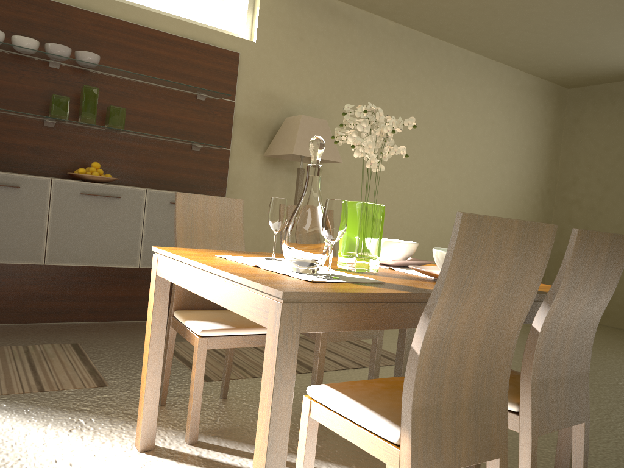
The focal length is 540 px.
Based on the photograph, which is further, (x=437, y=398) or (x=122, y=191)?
(x=122, y=191)

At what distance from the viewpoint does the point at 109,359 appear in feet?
10.5

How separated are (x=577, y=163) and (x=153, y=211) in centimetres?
560

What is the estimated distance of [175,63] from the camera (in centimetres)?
423

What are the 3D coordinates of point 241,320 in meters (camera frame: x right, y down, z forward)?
(-0.31, 0.38, 2.37)

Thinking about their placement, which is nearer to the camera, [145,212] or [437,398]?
[437,398]

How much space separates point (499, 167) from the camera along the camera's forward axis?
655cm

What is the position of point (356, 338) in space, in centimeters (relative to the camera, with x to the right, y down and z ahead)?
(22, 51, 264)

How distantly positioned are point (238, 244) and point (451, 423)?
159 centimetres

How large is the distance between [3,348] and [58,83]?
183 centimetres

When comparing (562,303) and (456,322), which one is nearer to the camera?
(456,322)

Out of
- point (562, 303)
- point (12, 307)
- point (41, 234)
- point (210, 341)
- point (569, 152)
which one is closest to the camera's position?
point (562, 303)

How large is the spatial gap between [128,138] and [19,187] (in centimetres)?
93

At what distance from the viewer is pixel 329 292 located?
1.34 meters

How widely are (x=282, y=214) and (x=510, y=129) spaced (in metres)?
5.42

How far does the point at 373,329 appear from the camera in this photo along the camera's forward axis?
144cm

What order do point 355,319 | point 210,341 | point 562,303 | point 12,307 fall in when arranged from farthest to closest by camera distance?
point 12,307, point 210,341, point 562,303, point 355,319

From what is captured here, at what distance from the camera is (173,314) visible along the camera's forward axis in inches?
98.0

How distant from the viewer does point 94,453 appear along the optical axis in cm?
203

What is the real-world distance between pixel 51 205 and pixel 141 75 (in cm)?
111

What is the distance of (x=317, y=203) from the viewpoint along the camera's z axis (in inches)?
65.0

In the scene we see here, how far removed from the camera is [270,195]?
4845mm

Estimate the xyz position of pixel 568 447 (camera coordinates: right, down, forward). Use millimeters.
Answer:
(975, 811, 2052)
